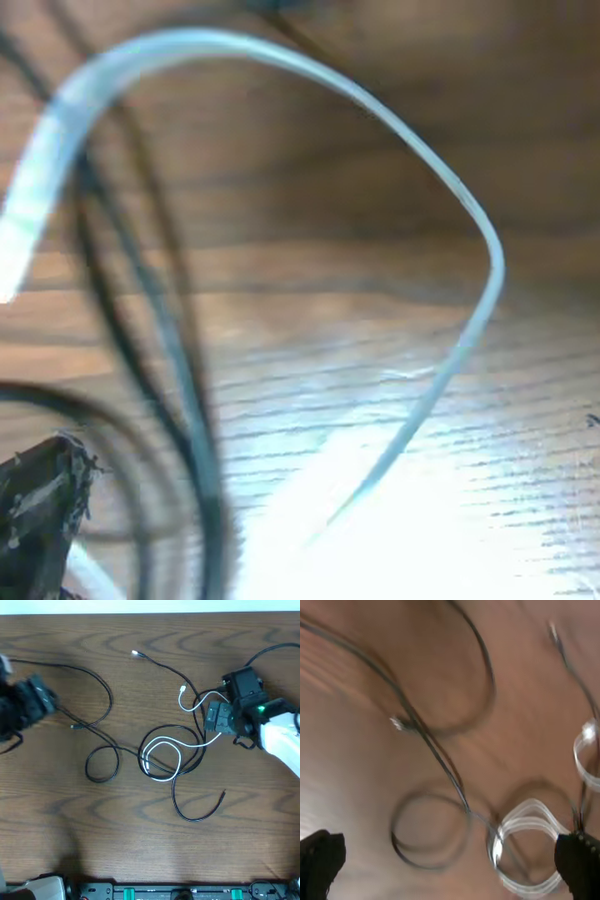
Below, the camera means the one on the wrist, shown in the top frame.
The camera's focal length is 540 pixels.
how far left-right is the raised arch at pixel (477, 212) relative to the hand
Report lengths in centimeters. right: 3.6 cm
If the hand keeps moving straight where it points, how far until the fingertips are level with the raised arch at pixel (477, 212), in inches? about 3.1 in
